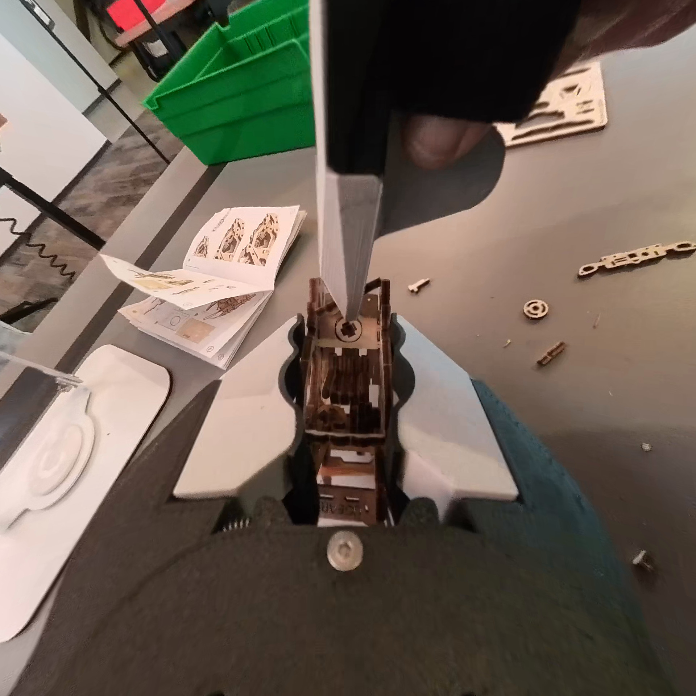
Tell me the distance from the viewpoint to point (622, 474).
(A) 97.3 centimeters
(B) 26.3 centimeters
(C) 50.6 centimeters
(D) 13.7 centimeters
(D) 13.7 centimeters

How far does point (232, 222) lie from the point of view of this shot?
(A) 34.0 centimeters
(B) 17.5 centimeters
(A) 34.0 centimeters

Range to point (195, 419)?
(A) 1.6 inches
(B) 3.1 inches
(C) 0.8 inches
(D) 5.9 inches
(B) 3.1 inches

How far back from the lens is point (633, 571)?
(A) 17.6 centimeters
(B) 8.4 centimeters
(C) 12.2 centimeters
(C) 12.2 centimeters

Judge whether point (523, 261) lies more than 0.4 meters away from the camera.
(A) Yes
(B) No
(B) No

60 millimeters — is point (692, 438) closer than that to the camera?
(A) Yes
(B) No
(B) No

